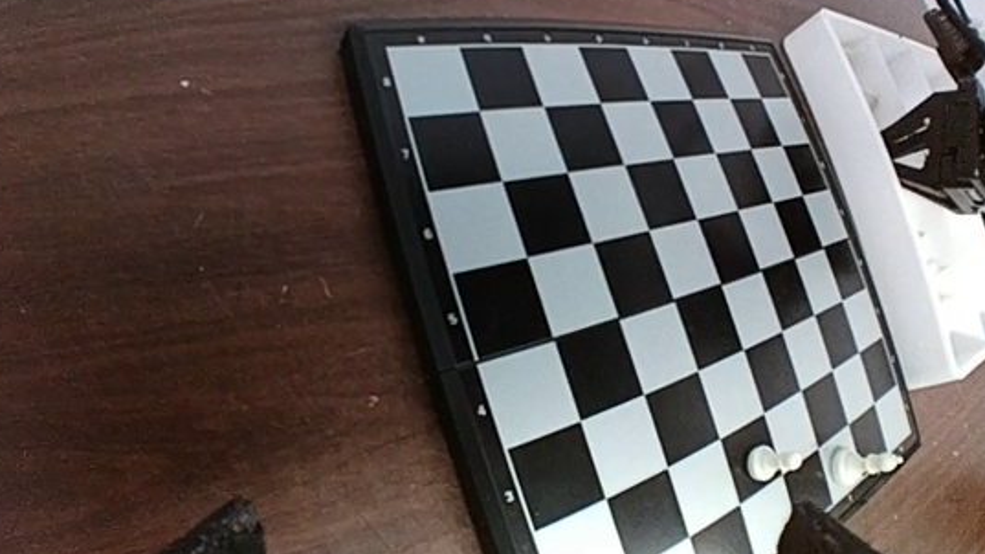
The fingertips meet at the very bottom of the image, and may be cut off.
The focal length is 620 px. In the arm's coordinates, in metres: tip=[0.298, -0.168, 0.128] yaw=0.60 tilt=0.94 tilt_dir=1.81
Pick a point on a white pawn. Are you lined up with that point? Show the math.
White pawn: pixel (763, 463)
Going straight down, the gripper lands at: (372, 513)
Error right in the picture ≈ 0.166 m
Error up in the picture ≈ 0.017 m
Picture right, in the arm's axes = (cos(yaw), sin(yaw)) = (cos(0.60), sin(0.60)) = (0.825, 0.565)
Picture up, in the arm's axes = (-sin(yaw), cos(yaw)) = (-0.565, 0.825)
Move = error right × picture right + error up × picture up = 0.166 × (0.825, 0.565) + 0.017 × (-0.565, 0.825) = (0.127, 0.108) m
New position = tip + move = (0.298, -0.168) + (0.127, 0.108) = (0.425, -0.060) m
Length of the move = √(0.127² + 0.108²) = 0.167 m
Lined up (within 0.02 m)? 0.167 ≥ 0.02, so no
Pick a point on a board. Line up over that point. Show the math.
Board: pixel (641, 298)
Going straight down, the gripper lands at: (372, 513)
Error right in the picture ≈ 0.101 m
Error up in the picture ≈ 0.087 m
Picture right, in the arm's axes = (cos(yaw), sin(yaw)) = (cos(0.60), sin(0.60)) = (0.825, 0.565)
Picture up, in the arm's axes = (-sin(yaw), cos(yaw)) = (-0.565, 0.825)
Move = error right × picture right + error up × picture up = 0.101 × (0.825, 0.565) + 0.087 × (-0.565, 0.825) = (0.034, 0.129) m
New position = tip + move = (0.298, -0.168) + (0.034, 0.129) = (0.332, -0.039) m
Length of the move = √(0.034² + 0.129²) = 0.133 m
Lined up to begin with (within 0.02 m)? 0.133 ≥ 0.02, so no
